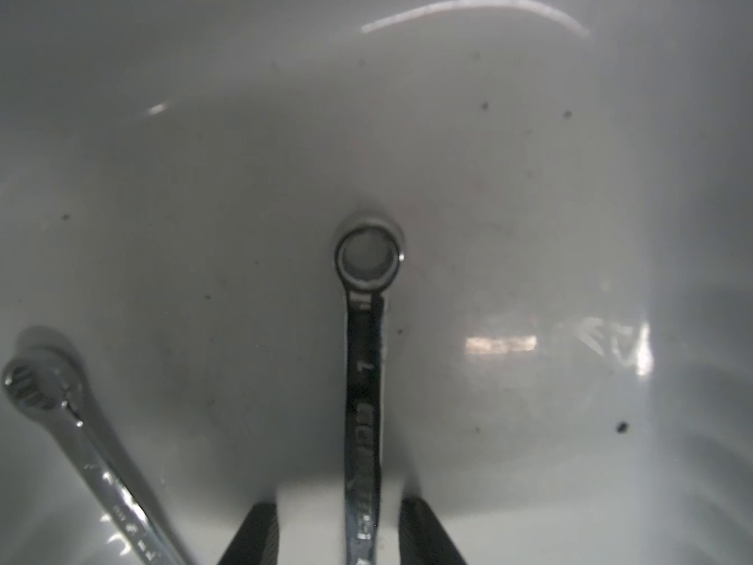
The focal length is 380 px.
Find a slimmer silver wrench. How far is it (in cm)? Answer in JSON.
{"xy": [45, 384], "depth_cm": 8.1}
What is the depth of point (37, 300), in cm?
7.5
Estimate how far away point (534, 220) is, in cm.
6.6
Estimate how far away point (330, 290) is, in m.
0.073
